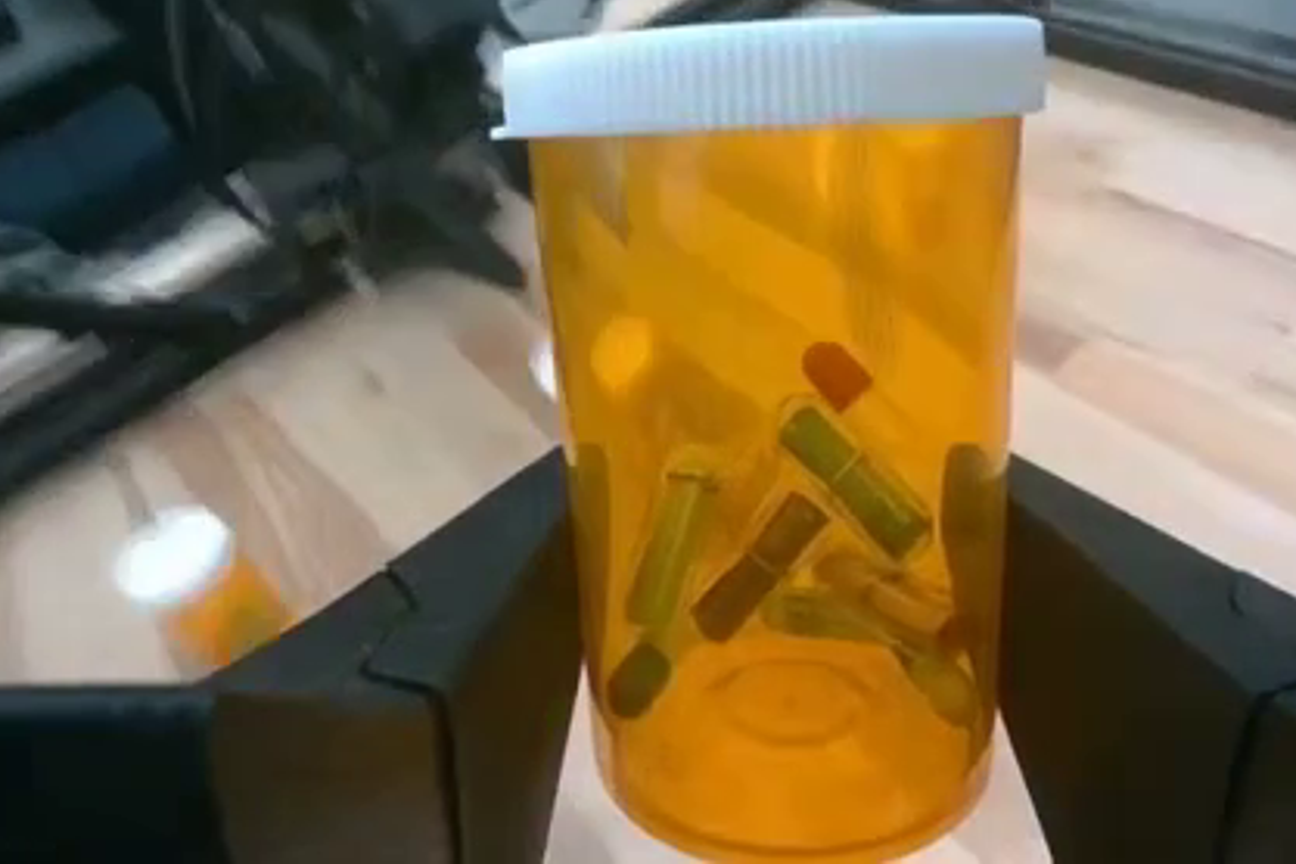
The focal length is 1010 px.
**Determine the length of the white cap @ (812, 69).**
0.043m.

